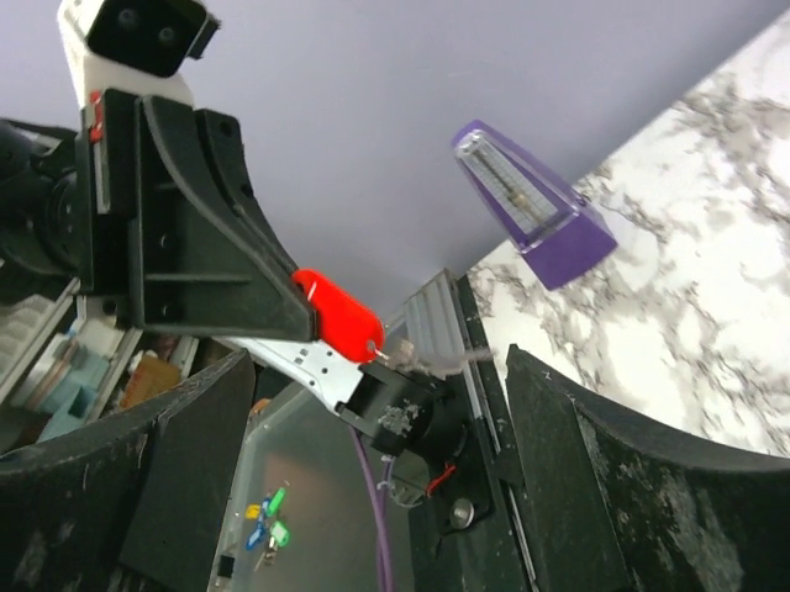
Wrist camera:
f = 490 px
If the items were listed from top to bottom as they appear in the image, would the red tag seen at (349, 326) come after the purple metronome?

yes

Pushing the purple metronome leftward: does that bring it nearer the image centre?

yes

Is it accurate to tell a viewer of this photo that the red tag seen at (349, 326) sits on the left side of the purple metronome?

yes

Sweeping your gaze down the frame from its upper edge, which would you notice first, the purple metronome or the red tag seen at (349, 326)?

the purple metronome

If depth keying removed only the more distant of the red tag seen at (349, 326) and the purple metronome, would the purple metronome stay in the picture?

no

